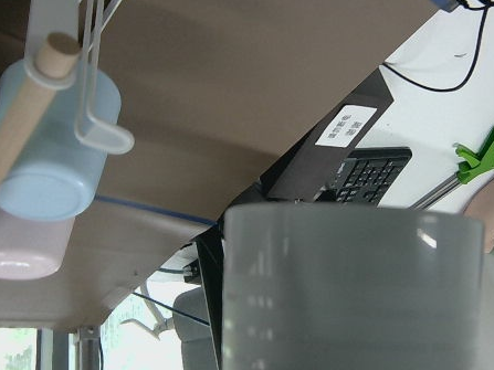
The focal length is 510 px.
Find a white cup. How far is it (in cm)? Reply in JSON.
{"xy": [353, 300], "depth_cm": 11.1}
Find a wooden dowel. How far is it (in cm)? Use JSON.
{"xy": [58, 54], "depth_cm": 19.9}
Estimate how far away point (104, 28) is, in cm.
40.1
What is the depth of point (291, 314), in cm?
11.5
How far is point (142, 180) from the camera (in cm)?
57.6
